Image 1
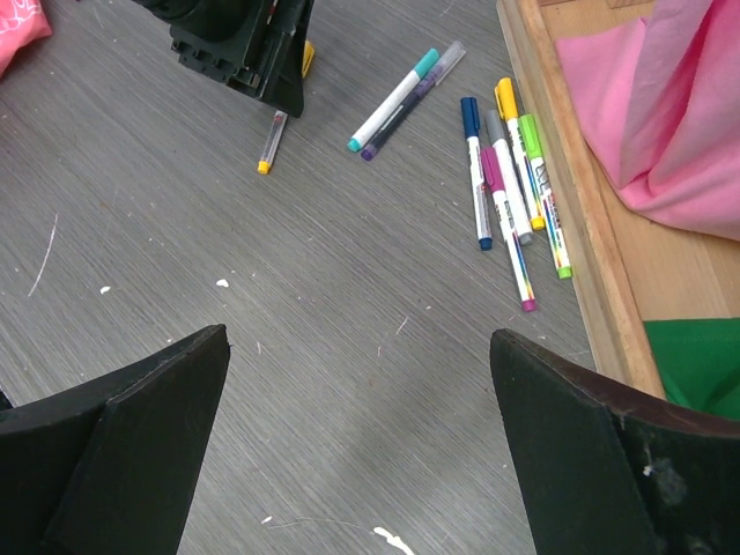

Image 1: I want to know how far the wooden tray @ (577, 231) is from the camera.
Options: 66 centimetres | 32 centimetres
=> 32 centimetres
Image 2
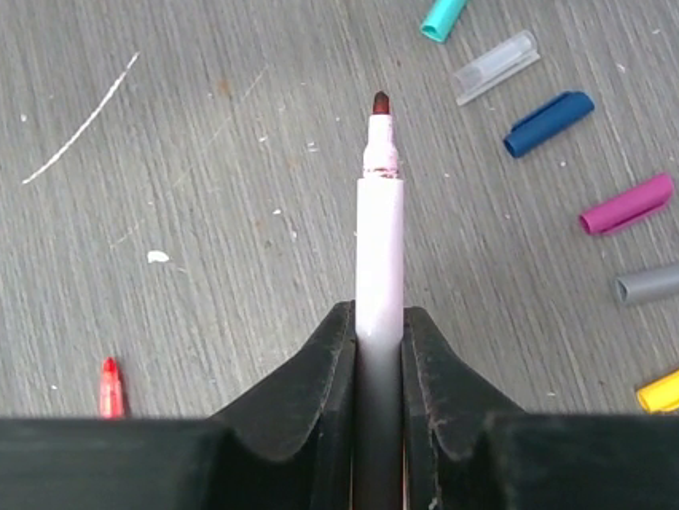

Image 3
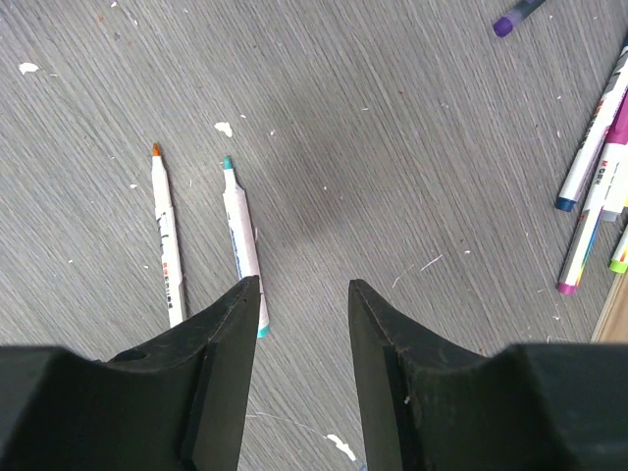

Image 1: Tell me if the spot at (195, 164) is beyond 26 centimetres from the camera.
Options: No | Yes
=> Yes
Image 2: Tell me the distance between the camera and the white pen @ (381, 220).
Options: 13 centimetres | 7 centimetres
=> 13 centimetres
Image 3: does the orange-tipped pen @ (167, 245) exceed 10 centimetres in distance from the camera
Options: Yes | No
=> Yes
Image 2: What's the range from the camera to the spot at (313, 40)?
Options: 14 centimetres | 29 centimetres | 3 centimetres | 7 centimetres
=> 29 centimetres
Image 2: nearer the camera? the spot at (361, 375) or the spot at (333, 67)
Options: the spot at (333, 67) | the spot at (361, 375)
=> the spot at (361, 375)
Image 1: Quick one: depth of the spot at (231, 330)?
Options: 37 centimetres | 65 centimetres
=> 37 centimetres
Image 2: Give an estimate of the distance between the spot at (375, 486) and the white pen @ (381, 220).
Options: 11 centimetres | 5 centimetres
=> 5 centimetres
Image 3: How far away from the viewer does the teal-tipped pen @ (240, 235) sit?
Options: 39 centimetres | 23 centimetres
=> 23 centimetres
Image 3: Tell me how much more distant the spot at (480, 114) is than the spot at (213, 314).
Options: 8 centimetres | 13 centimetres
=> 13 centimetres
